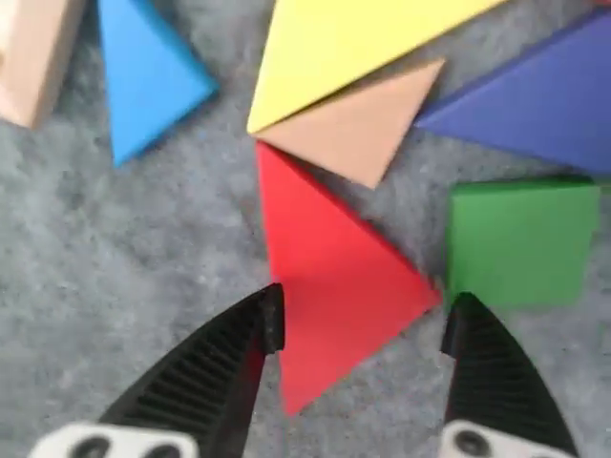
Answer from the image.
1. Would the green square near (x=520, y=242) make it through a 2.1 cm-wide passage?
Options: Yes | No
No
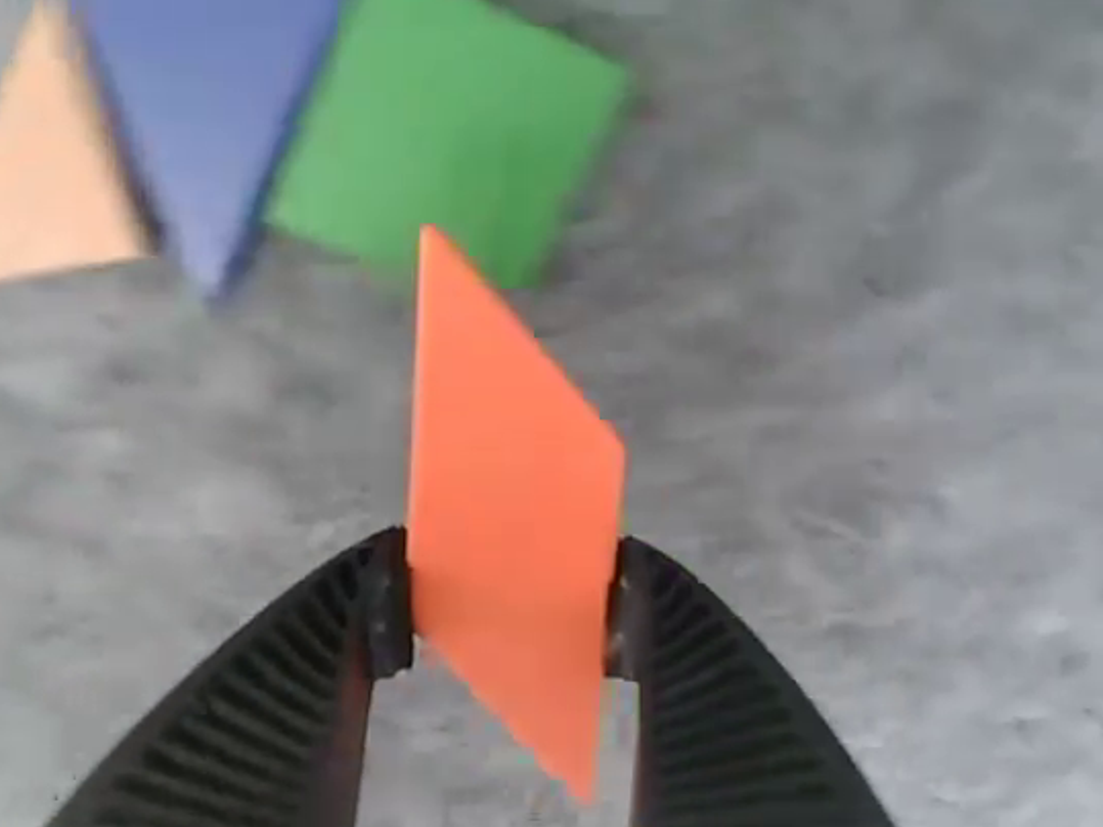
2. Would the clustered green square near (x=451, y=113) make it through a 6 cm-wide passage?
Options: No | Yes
Yes
